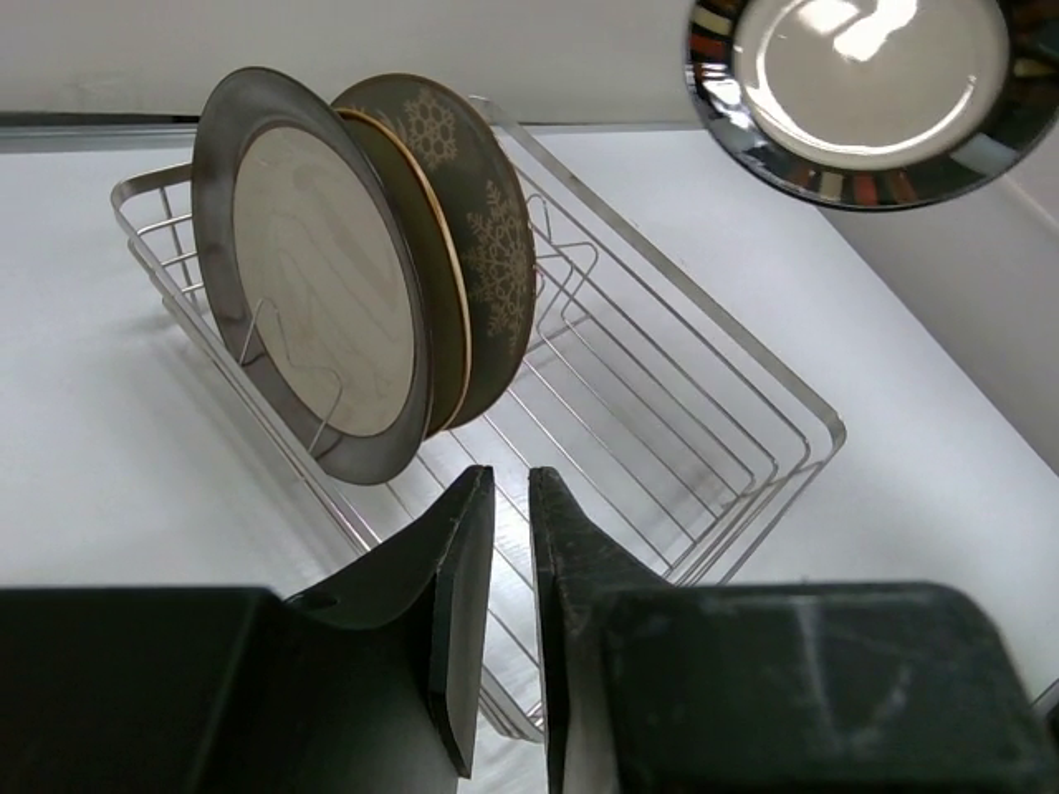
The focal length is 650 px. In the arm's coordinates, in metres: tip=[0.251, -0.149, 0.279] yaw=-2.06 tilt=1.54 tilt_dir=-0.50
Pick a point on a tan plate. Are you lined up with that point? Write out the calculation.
Tan plate: at (406, 182)
Where the gripper would land if lowered straight down: (386, 718)
Offset right in the picture: about -0.037 m, after correcting for the viewing angle (in raw pixels, the point is right of the landing spot)
Offset up in the picture: about 0.193 m
Picture right, in the arm's axes = (cos(yaw), sin(yaw)) = (cos(-2.06), sin(-2.06)) = (-0.470, -0.883)
Picture up, in the arm's axes = (-sin(yaw), cos(yaw)) = (0.883, -0.470)
Move = offset right * picture right + offset up * picture up = -0.037 * (-0.470, -0.883) + 0.193 * (0.883, -0.470) = (0.188, -0.058) m
New position = tip + move = (0.251, -0.149) + (0.188, -0.058) = (0.439, -0.207) m
Distance to move = sqrt(0.188^2 + (-0.058)^2) = 0.197 m
Lined up (within 0.02 m)? 0.197 >= 0.02, so no
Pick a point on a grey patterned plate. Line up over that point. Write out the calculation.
Grey patterned plate: at (450, 139)
Where the gripper would land if lowered straight down: (386, 718)
Offset right in the picture: about -0.019 m, after correcting for the viewing angle (in raw pixels, the point is right of the landing spot)
Offset up in the picture: about 0.233 m
Picture right, in the arm's axes = (cos(yaw), sin(yaw)) = (cos(-2.06), sin(-2.06)) = (-0.470, -0.883)
Picture up, in the arm's axes = (-sin(yaw), cos(yaw)) = (0.883, -0.470)
Move = offset right * picture right + offset up * picture up = -0.019 * (-0.470, -0.883) + 0.233 * (0.883, -0.470) = (0.215, -0.093) m
New position = tip + move = (0.251, -0.149) + (0.215, -0.093) = (0.466, -0.242) m
Distance to move = sqrt(0.215^2 + (-0.093)^2) = 0.234 m
Lined up to begin with (within 0.02 m)? 0.234 >= 0.02, so no
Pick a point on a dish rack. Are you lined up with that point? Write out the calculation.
Dish rack: at (679, 429)
Where the gripper would land if lowered straight down: (386, 718)
Offset right in the picture: about 0.211 m
Offset up in the picture: about 0.232 m
Picture right, in the arm's axes = (cos(yaw), sin(yaw)) = (cos(-2.06), sin(-2.06)) = (-0.470, -0.883)
Picture up, in the arm's axes = (-sin(yaw), cos(yaw)) = (0.883, -0.470)
Move = offset right * picture right + offset up * picture up = 0.211 * (-0.470, -0.883) + 0.232 * (0.883, -0.470) = (0.106, -0.295) m
New position = tip + move = (0.251, -0.149) + (0.106, -0.295) = (0.357, -0.444) m
Distance to move = sqrt(0.106^2 + (-0.295)^2) = 0.313 m
Lined up (within 0.02 m)? 0.313 >= 0.02, so no
